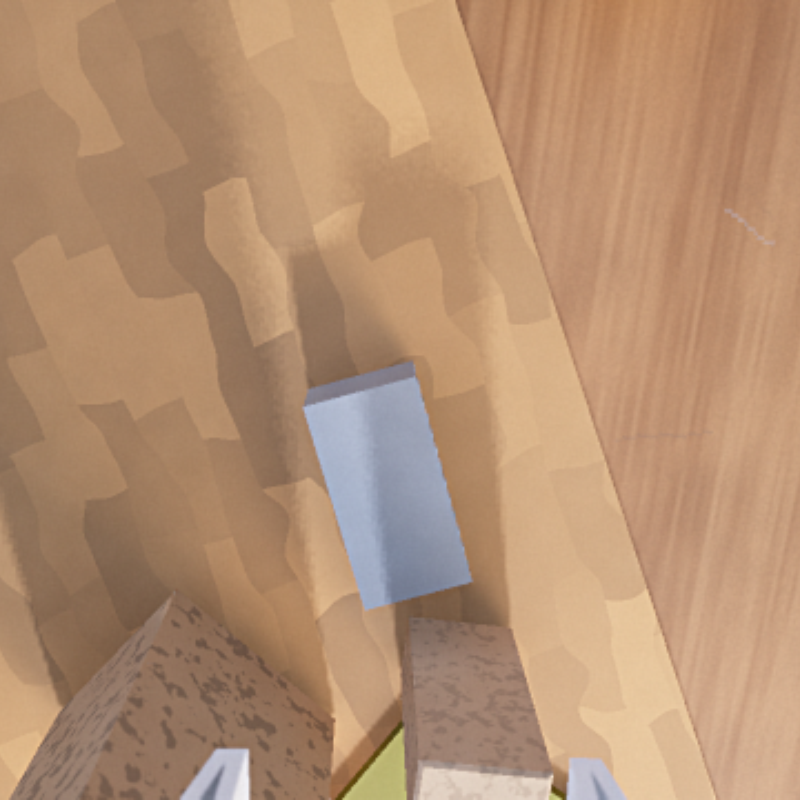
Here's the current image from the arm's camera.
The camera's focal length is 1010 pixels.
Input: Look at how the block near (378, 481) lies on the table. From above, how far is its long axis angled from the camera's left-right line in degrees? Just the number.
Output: 75
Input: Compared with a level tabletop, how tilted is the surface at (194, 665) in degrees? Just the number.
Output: 90
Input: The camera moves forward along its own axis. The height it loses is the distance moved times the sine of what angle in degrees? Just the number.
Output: 77
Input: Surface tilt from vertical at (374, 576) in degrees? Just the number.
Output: 90
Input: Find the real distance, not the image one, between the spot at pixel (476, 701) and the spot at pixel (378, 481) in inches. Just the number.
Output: 2
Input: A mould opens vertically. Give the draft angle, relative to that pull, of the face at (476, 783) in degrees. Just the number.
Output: 88
